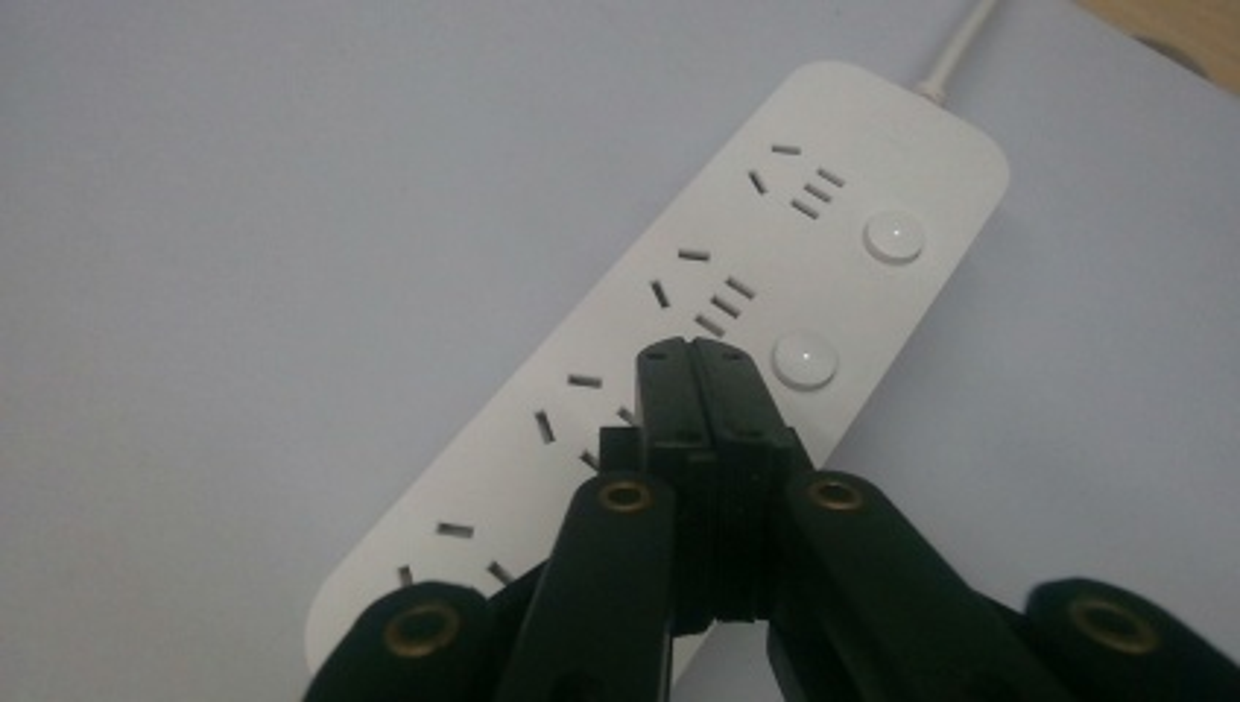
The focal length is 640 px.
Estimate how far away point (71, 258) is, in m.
0.193
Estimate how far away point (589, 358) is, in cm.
14.6
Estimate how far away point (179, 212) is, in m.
0.200
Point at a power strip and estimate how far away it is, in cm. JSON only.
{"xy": [615, 408], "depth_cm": 14.1}
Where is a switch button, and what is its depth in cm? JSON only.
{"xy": [805, 358], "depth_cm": 14.5}
